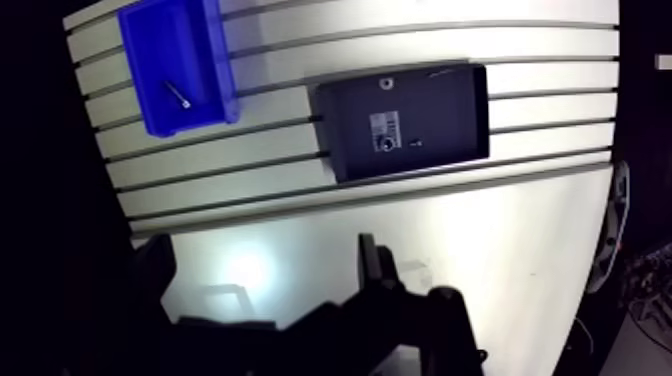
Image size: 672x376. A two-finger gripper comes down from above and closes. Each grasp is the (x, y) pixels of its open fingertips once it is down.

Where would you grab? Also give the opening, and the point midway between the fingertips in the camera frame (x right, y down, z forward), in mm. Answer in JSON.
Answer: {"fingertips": [[400, 62], [404, 91]], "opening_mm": 37, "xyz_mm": [87, -151, 453]}

